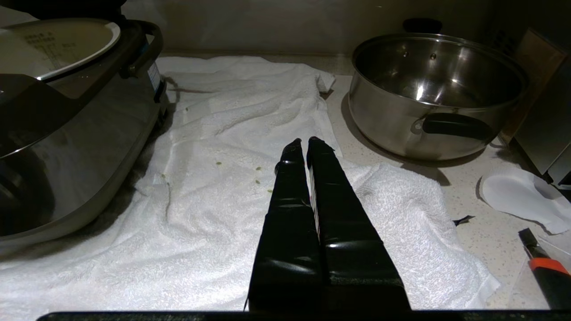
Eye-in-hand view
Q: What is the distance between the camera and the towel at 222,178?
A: About 41.1 centimetres.
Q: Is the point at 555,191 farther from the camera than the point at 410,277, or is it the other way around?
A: The point at 555,191.
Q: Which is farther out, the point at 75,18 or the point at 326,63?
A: The point at 326,63.
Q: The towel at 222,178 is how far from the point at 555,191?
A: About 47.1 centimetres.
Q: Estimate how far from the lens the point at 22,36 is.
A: About 43.1 centimetres.
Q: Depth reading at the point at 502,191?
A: About 41.2 centimetres.
